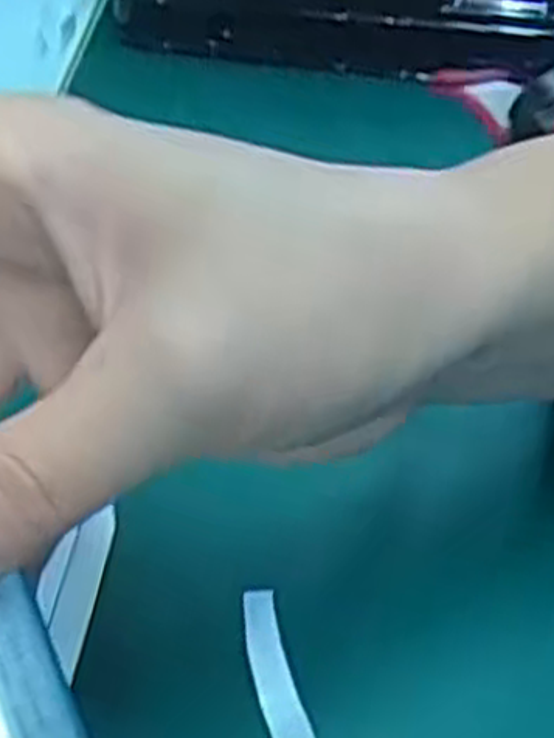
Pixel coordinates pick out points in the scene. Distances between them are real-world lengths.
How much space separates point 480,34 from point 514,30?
1.0 centimetres

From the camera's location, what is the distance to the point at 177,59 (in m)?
0.397

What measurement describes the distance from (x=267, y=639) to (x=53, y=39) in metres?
0.238

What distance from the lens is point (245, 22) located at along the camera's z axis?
1.262ft

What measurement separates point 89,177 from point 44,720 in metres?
0.086

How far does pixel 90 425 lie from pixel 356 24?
248mm

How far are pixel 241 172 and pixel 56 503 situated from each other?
0.060 m

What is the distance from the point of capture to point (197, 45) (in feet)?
1.290

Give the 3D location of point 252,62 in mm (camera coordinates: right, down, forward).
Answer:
(-9, -101, 394)

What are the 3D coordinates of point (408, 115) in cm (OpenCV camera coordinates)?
(4.4, -8.4, 39.6)

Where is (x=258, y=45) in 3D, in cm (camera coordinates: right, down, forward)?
(-0.7, -10.6, 39.0)

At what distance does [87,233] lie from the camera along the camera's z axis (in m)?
0.177

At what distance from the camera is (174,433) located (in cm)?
16.6

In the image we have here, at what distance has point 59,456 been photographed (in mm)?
165

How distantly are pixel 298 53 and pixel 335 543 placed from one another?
0.613 feet

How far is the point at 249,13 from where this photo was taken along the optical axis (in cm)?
38.2

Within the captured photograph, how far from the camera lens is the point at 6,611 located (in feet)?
0.585

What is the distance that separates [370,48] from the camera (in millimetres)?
383
